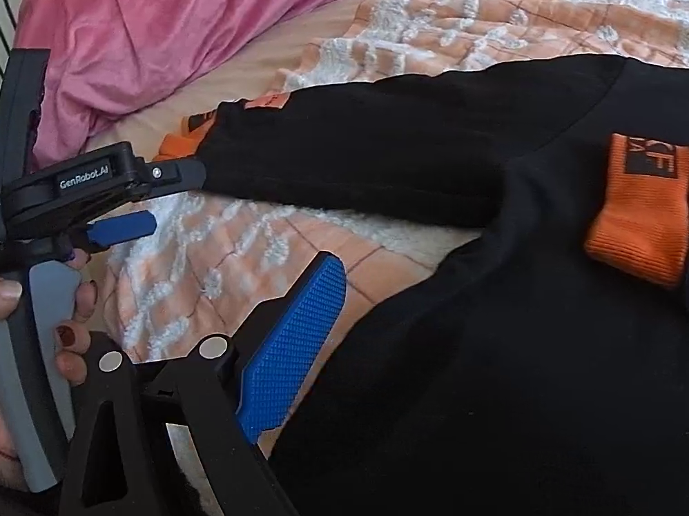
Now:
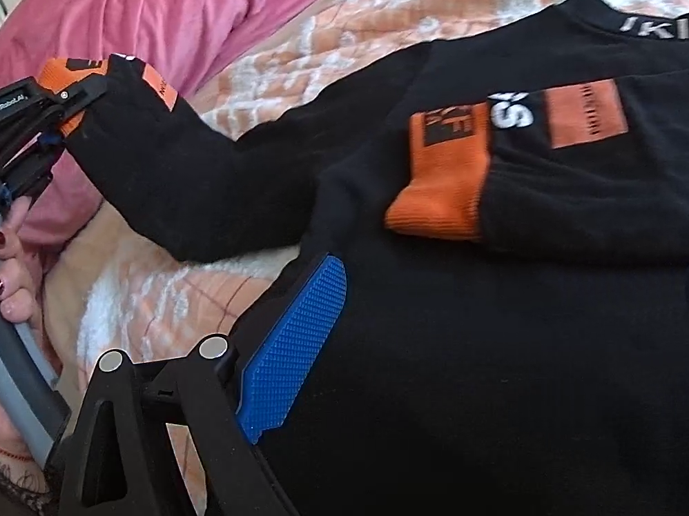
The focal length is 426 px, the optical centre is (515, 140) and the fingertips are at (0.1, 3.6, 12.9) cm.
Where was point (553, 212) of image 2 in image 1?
out of view
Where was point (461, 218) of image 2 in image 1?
[666, 263]
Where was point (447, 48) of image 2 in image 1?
[639, 72]
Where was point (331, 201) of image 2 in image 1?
[519, 198]
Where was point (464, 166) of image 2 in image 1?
[665, 208]
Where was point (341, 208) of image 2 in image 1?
[526, 209]
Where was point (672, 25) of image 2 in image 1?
out of view
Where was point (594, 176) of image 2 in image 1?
out of view
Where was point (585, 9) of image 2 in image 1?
out of view
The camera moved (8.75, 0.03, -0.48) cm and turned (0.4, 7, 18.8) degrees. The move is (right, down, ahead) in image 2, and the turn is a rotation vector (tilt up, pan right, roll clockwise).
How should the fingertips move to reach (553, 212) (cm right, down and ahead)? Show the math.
Match in image 1: out of view, so can't triangulate
Estimated depth ≈ 18.8 cm
Right of the camera = (x − centre x) × depth / focal length = (553 − 515) × 18.8 / 426 = 1.7 cm
Down from the camera = (y − centre y) × depth / focal length = (212 − 140) × 18.8 / 426 = 3.2 cm
From the fingertips = (right, down, depth) − fingertips = (1.7, 3.2, 18.8) − (0.1, 3.6, 12.9) = (1.6, -0.4, 5.9) cm
Between the fingers? no
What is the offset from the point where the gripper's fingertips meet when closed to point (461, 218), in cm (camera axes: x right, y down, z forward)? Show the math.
Match in image 1: (666, 263)
Lens distortion: too large to triangulate
Estimated depth ≈ 19.6 cm
Right of the camera = (x − centre x) × depth / focal length = (461 − 515) × 19.6 / 426 = -2.5 cm
Down from the camera = (y − centre y) × depth / focal length = (218 − 140) × 19.6 / 426 = 3.6 cm
From the fingertips = (right, down, depth) − fingertips = (-2.5, 3.6, 19.6) − (0.1, 3.6, 12.9) = (-2.6, 0.0, 6.7) cm
Between the fingers? no
